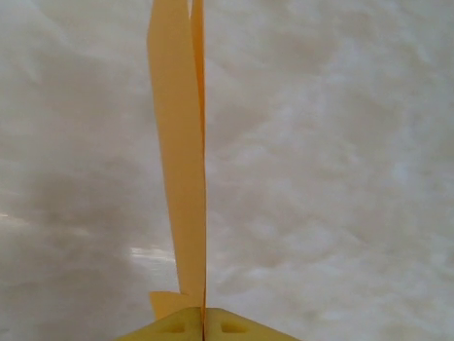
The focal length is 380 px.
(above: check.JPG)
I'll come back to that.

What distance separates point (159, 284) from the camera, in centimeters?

It's 22.9 centimetres away.

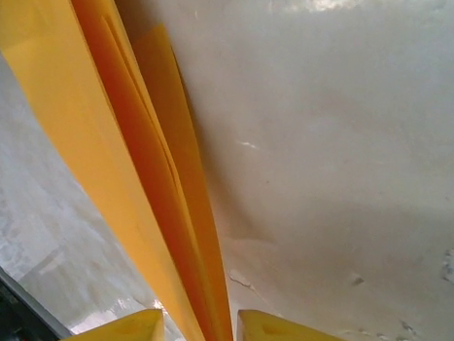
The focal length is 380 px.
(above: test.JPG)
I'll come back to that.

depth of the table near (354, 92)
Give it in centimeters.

That's 6.3 centimetres.

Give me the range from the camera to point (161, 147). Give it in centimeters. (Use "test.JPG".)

8.9 centimetres.

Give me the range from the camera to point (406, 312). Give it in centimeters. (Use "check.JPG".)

Looks like 30.9 centimetres.

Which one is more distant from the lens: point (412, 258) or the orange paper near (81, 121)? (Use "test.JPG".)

The orange paper near (81, 121) is more distant.

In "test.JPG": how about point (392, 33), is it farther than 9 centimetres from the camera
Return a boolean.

false

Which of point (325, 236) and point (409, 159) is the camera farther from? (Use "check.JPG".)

It's point (409, 159).

